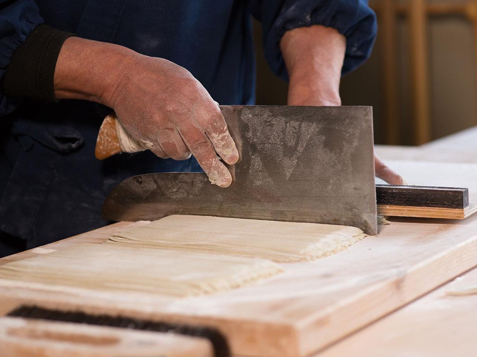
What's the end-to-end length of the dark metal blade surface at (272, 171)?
The length of the dark metal blade surface at (272, 171) is about 0.30 m.

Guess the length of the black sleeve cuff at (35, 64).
Measured along its longest side, the black sleeve cuff at (35, 64) is about 0.09 m.

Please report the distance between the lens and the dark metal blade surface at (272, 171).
From the viewpoint of this photo, the dark metal blade surface at (272, 171) is 1.24 m away.

